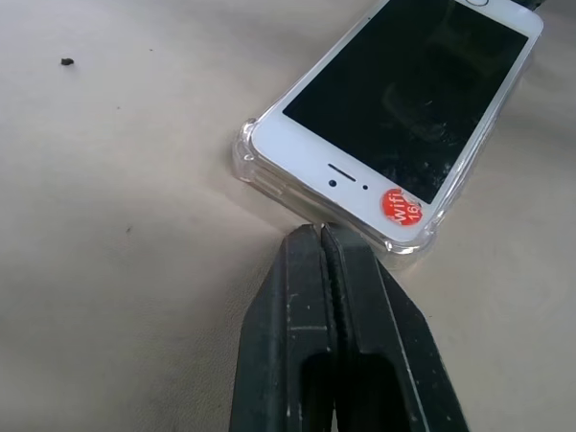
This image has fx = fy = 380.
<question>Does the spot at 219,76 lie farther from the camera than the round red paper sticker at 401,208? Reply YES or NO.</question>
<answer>YES.</answer>
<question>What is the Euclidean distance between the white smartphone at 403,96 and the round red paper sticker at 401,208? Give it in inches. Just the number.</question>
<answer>1.6</answer>
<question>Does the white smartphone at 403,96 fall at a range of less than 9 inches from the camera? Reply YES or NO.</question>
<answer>YES.</answer>
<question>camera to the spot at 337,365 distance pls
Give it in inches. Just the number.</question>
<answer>2.3</answer>
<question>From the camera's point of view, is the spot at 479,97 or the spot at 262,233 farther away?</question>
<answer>spot at 479,97</answer>
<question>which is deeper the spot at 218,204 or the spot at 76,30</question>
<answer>spot at 76,30</answer>
